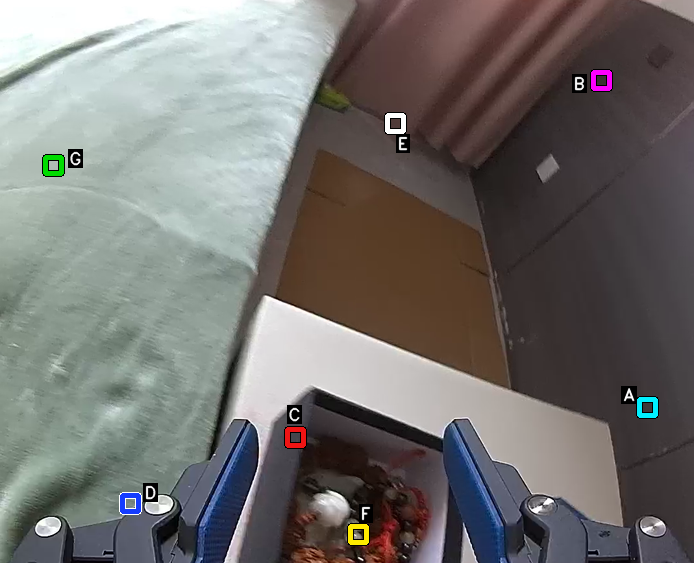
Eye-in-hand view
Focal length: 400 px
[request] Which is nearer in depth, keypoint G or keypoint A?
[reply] keypoint G
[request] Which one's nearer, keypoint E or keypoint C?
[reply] keypoint C
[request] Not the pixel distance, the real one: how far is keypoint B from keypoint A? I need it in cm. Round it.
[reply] 110
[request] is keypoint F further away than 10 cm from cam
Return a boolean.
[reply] True
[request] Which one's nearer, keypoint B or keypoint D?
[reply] keypoint D
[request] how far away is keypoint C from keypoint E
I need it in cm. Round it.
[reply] 154
